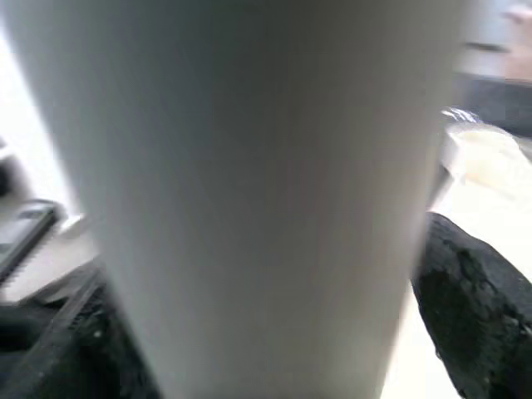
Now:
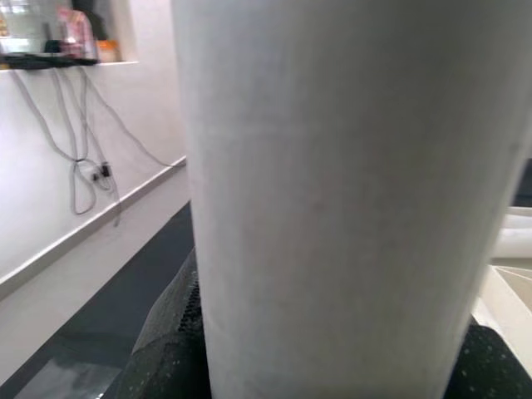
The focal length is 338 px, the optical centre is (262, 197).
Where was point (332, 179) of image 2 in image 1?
out of view
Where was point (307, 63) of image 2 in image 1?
out of view
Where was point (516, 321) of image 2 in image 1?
out of view
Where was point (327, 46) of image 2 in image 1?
out of view
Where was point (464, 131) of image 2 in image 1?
out of view
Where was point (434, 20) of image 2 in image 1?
out of view
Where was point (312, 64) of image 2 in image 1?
out of view
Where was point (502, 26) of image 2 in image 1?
out of view
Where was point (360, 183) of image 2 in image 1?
out of view
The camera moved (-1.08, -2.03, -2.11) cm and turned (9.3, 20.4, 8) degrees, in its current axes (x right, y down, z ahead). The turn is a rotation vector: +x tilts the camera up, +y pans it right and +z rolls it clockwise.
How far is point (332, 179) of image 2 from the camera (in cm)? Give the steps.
Match in image 1: out of view, so can't triangulate
Estimated depth ~ 4.7 cm
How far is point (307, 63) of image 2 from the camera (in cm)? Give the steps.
Match in image 1: out of view, so can't triangulate
Estimated depth ~ 4.2 cm
